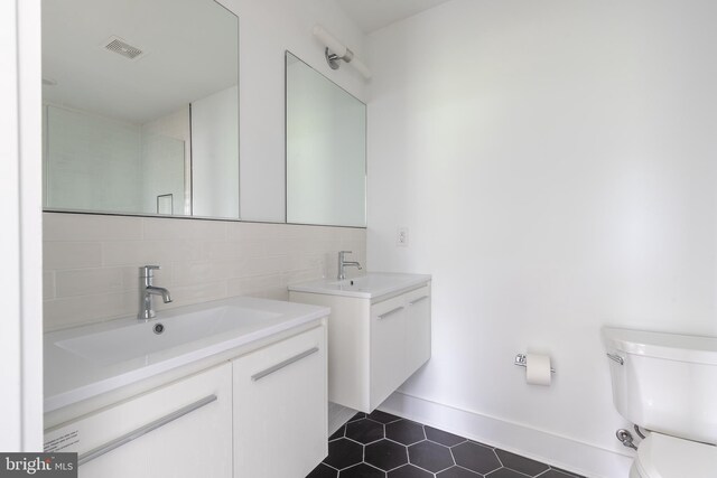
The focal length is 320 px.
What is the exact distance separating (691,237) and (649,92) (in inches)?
27.0

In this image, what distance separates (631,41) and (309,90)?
1.61 m

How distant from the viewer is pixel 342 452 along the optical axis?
68.1 inches

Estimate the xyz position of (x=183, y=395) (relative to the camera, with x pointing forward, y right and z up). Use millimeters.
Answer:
(715, -392, -351)

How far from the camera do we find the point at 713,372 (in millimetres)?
1181

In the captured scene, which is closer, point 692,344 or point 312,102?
point 692,344

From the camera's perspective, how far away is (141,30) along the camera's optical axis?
1.10 m

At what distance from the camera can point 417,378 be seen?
208 centimetres

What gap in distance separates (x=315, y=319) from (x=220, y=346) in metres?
0.38

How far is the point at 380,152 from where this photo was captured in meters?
2.24

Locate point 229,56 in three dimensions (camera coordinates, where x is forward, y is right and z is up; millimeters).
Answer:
(1385, -560, 790)

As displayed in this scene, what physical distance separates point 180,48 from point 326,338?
4.07ft

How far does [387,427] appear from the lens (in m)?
1.99

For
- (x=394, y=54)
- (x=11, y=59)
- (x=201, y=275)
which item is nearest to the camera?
(x=11, y=59)

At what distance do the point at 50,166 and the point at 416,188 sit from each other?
173 cm

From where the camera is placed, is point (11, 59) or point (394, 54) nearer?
point (11, 59)

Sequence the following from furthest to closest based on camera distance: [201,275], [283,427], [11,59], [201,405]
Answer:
[201,275] > [283,427] > [201,405] > [11,59]

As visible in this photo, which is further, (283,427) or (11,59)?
(283,427)

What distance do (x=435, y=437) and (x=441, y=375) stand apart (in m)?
0.34

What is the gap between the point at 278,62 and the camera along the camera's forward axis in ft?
5.30

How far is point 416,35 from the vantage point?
2.10 meters

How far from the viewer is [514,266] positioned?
70.4 inches

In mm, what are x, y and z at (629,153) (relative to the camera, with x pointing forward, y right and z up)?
(1515, 1280, 403)
